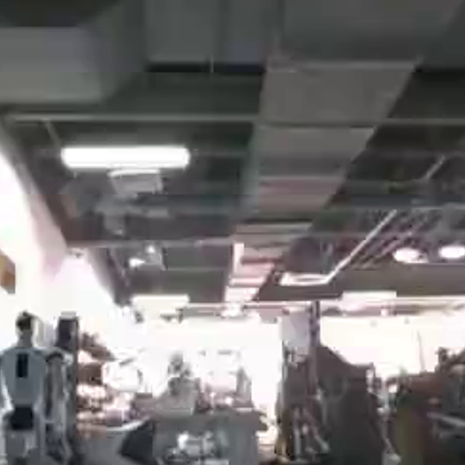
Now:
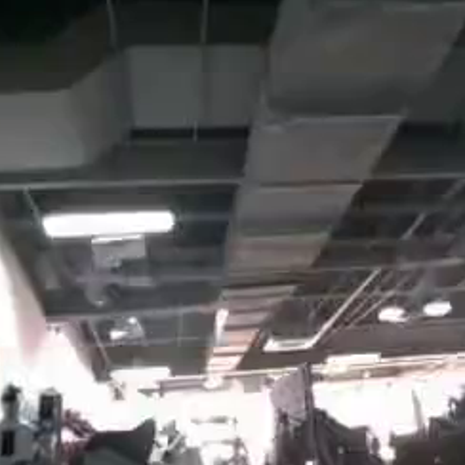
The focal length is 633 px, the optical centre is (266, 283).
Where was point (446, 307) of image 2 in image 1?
[463, 251]
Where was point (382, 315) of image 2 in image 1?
[398, 255]
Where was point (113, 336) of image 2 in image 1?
[132, 264]
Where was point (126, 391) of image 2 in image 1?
[146, 316]
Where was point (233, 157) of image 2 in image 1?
[249, 94]
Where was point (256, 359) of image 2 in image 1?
[272, 291]
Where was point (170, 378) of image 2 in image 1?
[189, 305]
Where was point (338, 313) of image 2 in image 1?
[354, 251]
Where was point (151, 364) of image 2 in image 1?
[170, 292]
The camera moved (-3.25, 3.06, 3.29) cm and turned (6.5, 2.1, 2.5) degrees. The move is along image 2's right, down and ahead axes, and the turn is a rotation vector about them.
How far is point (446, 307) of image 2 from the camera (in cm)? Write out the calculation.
Same point in image 1: (463, 251)
Lens distortion: small
Without the rotation = (463, 251) rotated by (-6.5, -2.1, -2.5) degrees = (438, 315)
Disparity in x = 438 − 446 = -8 px, too small to triangulate
Estimated depth ≈ 230.0 cm
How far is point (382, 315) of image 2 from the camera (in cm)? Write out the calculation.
Same point in image 1: (398, 255)
Lens distortion: small
Without the rotation = (398, 255) rotated by (-6.5, -2.1, -2.5) degrees = (374, 322)
Disparity in x = 374 − 382 = -8 px, too small to triangulate
Estimated depth ≈ 227.7 cm
